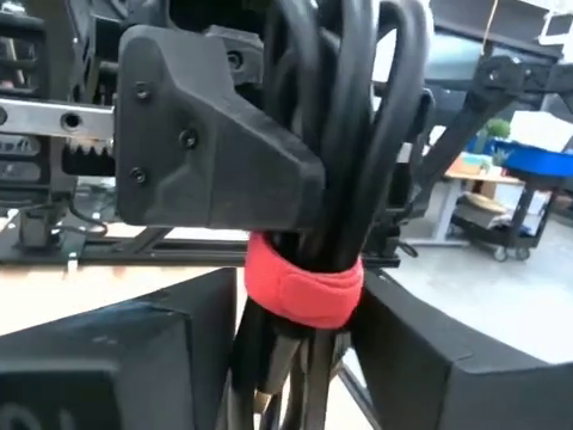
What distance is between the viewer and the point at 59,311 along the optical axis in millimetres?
456

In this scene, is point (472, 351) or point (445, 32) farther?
point (445, 32)

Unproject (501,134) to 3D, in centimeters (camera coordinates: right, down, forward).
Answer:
(179.8, -67.6, 338.8)

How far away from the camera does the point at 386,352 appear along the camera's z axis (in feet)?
0.260

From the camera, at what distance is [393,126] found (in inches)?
2.91

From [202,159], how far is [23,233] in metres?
0.576

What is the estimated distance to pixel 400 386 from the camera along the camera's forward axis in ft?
0.244

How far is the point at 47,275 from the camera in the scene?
0.527 meters

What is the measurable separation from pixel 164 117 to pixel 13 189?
6.0 cm

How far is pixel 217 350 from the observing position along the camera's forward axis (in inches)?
2.93

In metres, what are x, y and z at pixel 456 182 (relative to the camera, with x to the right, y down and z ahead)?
(1.559, -0.302, 3.699)

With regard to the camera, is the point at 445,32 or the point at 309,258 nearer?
the point at 309,258

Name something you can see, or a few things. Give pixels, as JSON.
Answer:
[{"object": "red tie", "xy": [306, 287]}]

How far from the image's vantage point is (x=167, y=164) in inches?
4.34

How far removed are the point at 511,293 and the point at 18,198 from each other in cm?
347.9

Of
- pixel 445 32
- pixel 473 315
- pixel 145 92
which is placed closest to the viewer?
pixel 145 92

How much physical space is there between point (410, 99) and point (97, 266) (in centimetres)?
60.4

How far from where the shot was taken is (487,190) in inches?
156.23
